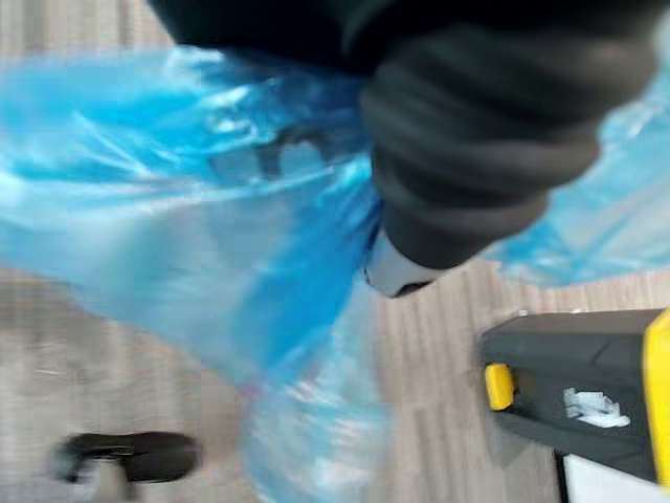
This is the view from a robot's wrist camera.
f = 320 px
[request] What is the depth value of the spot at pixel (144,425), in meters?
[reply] 0.523 meters.
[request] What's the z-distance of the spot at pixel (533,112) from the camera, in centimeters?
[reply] Its depth is about 4.1 centimeters.
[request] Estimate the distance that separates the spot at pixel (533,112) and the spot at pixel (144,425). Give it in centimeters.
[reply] Just about 66.5 centimeters.
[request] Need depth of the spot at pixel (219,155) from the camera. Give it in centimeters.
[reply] Approximately 8.1 centimeters.
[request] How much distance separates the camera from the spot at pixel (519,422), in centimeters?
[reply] Around 88.6 centimeters.
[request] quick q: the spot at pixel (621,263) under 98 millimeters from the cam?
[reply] no
